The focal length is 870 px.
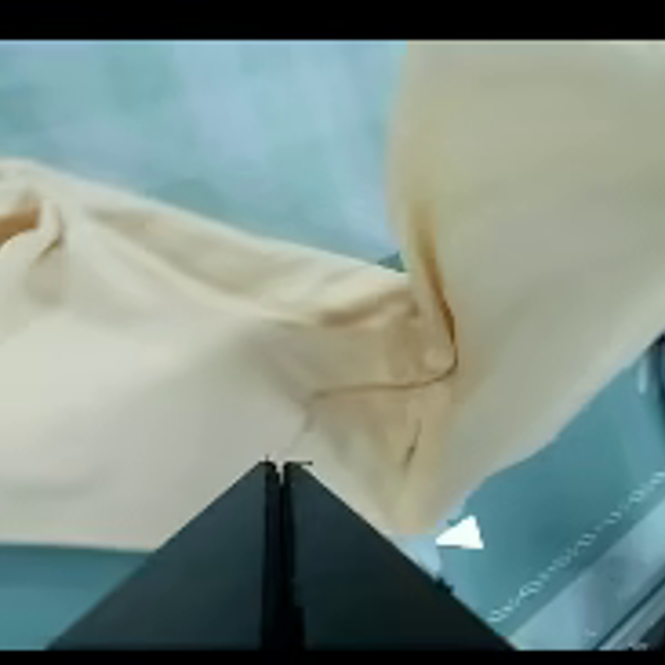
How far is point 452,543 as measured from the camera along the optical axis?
0.54 m

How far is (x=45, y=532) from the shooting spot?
1.215ft

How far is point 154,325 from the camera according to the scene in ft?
1.31

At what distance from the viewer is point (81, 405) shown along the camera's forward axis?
380mm

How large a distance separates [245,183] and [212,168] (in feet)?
0.07

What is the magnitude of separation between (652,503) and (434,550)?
0.772 feet

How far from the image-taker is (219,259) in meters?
0.42

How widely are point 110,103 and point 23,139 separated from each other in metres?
0.05

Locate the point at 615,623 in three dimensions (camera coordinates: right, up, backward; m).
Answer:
(0.207, -0.213, -0.642)

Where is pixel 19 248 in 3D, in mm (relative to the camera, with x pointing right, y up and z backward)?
(-131, 35, -362)

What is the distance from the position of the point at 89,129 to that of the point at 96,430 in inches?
5.41

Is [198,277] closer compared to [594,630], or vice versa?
[198,277]

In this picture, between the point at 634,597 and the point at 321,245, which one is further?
the point at 634,597

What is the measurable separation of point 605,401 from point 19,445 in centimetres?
43.1

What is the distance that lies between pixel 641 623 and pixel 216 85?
1.636 feet

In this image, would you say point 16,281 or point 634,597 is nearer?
point 16,281

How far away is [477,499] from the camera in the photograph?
1.820ft

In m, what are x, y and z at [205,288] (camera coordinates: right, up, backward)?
(-0.061, 0.021, -0.415)

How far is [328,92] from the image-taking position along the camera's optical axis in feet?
1.60

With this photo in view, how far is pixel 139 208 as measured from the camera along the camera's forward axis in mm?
397

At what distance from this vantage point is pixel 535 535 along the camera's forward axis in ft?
1.94
